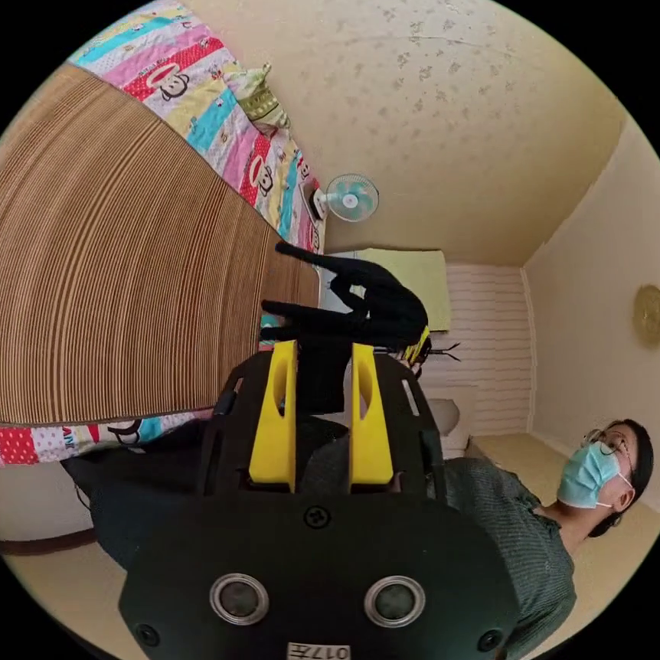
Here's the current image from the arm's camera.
Operator: Depth to pixel (278, 503), please. Use meters.
Robot: About 0.05 m.
Operator: Tell me the distance from the camera to pixel (429, 287). Use meters.
Robot: Close to 2.28 m.
Operator: Now determine: pixel (364, 250) or pixel (364, 184), which is farther from the camera?
Robot: Pixel (364, 250) is the more distant one.
Operator: What's nearer the camera in this picture, pixel (449, 361) or pixel (385, 171)?
Robot: That would be pixel (385, 171).
Operator: Depth estimate for pixel (336, 164), please. Use meters.
Robot: 1.27 m from the camera.
